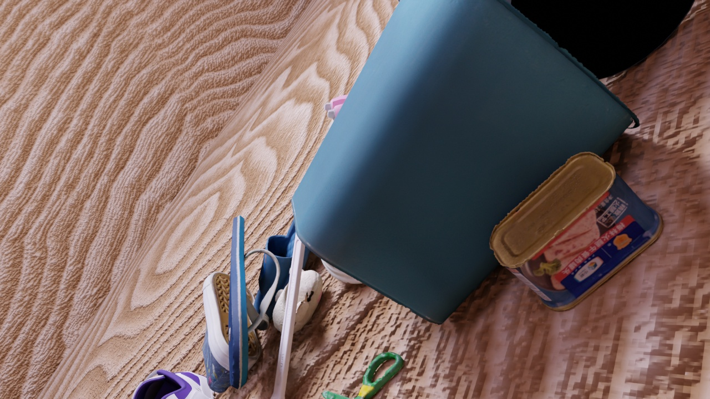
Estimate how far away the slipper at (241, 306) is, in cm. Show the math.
Opposite edges: (242, 216), (237, 388)
True size across the view ~ 22.2 cm
Apparent size = sqrt((242 - 237)**2 + (388 - 216)**2) = 172 px
Focal length ~ 510 px
Depth = focal length * true size / apparent size = 510 * 22.2 / 172 = 65.8 cm
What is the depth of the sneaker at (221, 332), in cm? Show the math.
Opposite edges: (221, 272), (221, 392)
True size across the view ~ 17.9 cm
Apparent size = 392 - 272 = 120 px
Depth = focal length * true size / apparent size = 510 * 17.9 / 120 = 76.1 cm
